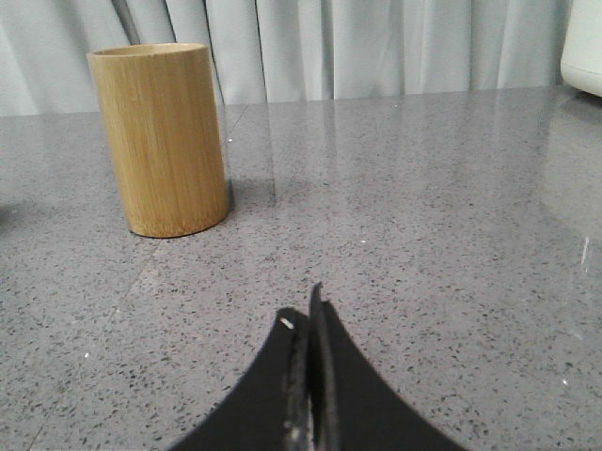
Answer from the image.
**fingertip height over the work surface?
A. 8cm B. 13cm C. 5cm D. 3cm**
A. 8cm

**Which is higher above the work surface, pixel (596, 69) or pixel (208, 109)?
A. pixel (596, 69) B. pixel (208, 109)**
B. pixel (208, 109)

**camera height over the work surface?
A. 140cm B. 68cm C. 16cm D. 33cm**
C. 16cm

